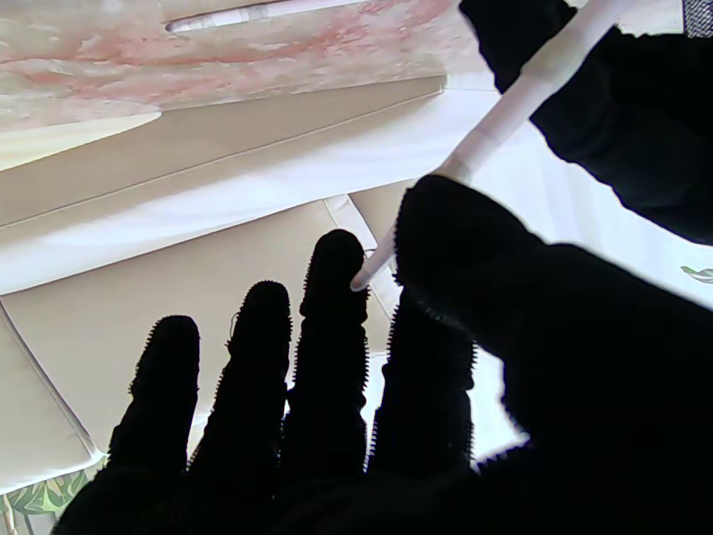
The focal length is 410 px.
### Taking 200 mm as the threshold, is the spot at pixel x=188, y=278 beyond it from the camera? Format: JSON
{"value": true}

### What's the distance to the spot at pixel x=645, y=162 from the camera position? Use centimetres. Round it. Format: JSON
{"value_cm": 12}

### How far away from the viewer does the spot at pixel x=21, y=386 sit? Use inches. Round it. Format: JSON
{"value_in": 16}

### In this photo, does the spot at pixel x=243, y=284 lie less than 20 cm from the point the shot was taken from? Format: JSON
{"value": false}

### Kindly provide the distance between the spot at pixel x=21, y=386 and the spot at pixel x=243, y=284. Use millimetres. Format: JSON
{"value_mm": 265}

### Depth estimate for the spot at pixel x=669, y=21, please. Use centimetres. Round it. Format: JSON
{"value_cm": 50}

